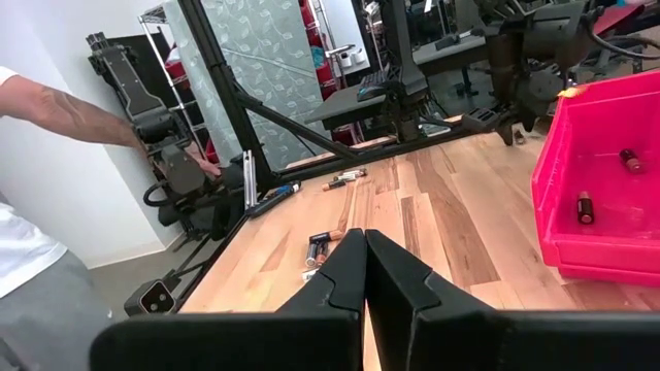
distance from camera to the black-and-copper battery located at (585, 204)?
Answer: 36.5 cm.
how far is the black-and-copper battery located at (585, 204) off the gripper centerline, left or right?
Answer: Right 26.2 cm.
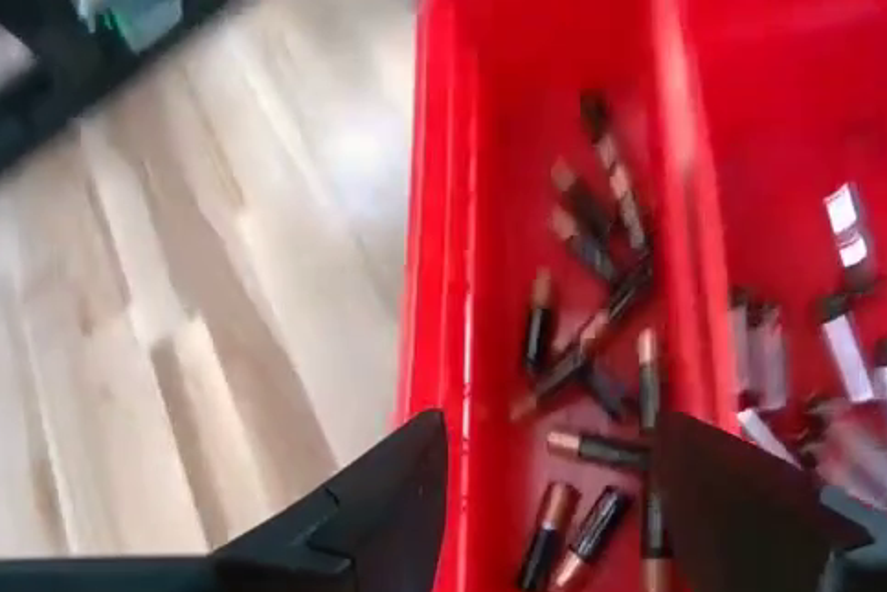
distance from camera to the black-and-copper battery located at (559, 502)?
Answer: 26.9 cm.
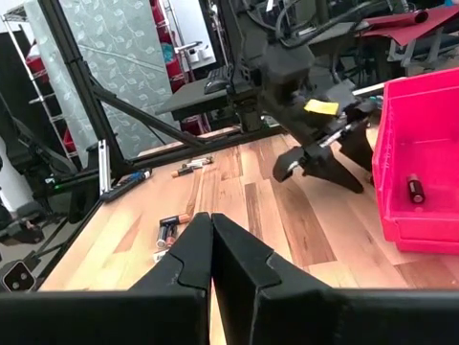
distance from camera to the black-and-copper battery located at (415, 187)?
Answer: 36.7 cm.
